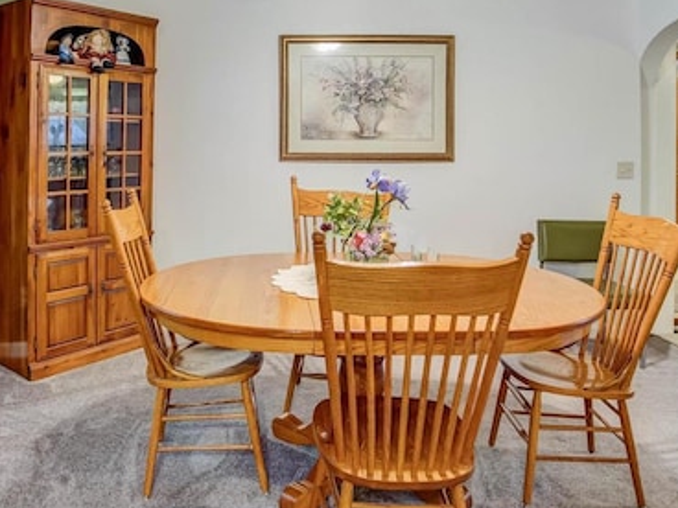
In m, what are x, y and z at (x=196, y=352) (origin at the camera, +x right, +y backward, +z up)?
(-0.54, -2.51, -0.37)

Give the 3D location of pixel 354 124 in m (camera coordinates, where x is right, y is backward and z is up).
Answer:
(0.10, -4.15, 0.82)

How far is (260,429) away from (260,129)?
6.63 feet

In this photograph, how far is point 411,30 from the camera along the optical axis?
4.09 metres

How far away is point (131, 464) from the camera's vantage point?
2.52m

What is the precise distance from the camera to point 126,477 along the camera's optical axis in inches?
95.5

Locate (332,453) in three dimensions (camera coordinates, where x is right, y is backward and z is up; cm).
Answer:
(-2, -177, -52)

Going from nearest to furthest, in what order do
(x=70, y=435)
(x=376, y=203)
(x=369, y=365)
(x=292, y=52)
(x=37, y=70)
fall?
1. (x=369, y=365)
2. (x=376, y=203)
3. (x=70, y=435)
4. (x=37, y=70)
5. (x=292, y=52)

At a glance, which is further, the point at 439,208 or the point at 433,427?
the point at 439,208

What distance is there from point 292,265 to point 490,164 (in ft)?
6.66

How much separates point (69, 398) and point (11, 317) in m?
0.65

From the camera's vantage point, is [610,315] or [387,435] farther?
[610,315]

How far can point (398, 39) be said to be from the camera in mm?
4072

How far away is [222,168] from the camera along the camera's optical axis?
418cm

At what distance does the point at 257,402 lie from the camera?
316 centimetres

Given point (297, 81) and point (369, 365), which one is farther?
point (297, 81)

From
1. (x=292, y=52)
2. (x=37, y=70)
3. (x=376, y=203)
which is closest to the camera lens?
(x=376, y=203)

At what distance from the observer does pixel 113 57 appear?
3.64 metres

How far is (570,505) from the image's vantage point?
90.9 inches

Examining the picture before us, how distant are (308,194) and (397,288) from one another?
73.5 inches

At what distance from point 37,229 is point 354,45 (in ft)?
7.06

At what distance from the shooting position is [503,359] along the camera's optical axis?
2.42 m

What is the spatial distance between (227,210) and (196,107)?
2.25 ft
